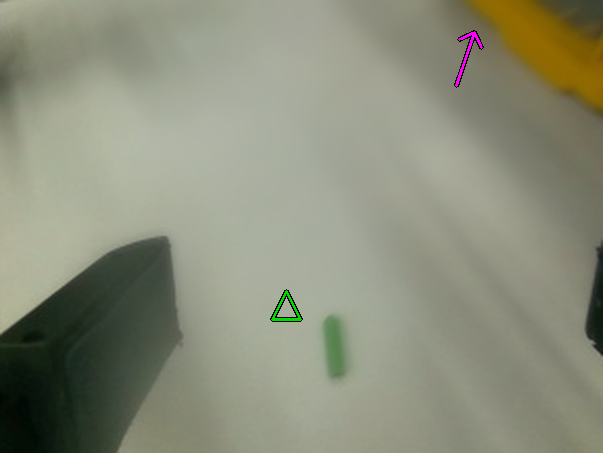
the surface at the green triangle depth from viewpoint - 207 millimeters
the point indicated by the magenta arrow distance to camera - 280 millimeters
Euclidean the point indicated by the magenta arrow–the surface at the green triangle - 211 millimeters
